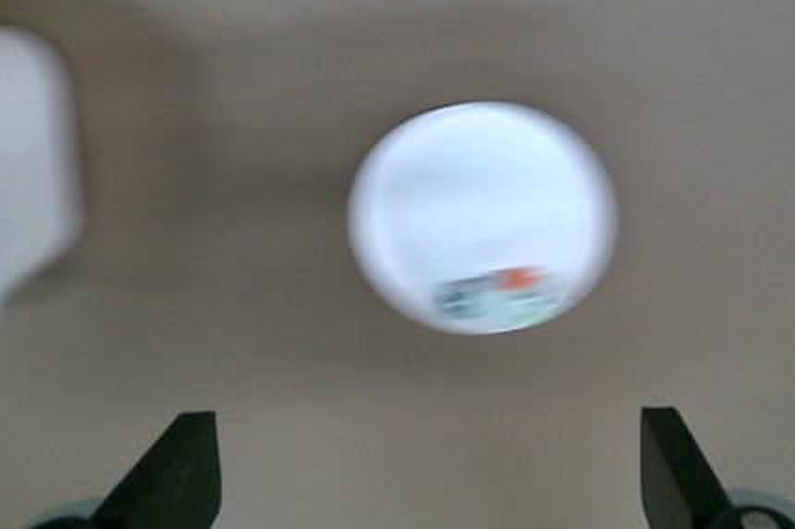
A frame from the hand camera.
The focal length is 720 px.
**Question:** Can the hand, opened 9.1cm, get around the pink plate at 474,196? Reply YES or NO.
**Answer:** NO

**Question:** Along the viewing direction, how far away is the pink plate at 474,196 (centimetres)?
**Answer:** That's 54.0cm.

